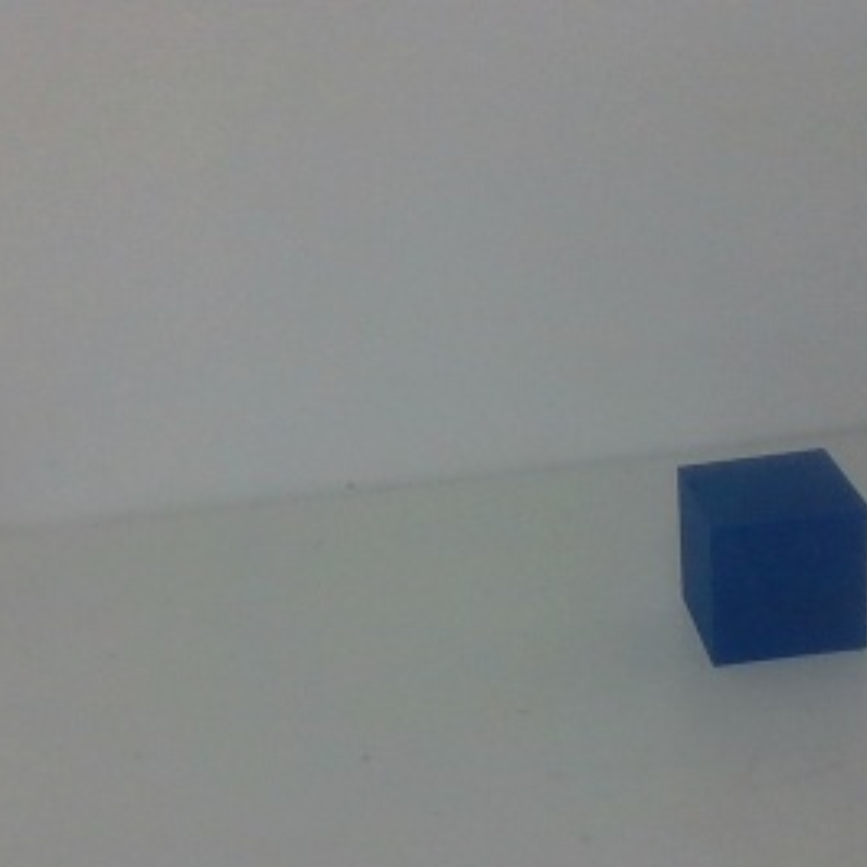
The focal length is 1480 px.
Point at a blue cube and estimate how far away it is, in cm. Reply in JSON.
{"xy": [777, 528], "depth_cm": 46.0}
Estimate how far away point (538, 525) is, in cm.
61.2
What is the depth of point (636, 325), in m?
0.625
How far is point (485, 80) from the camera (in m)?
0.577
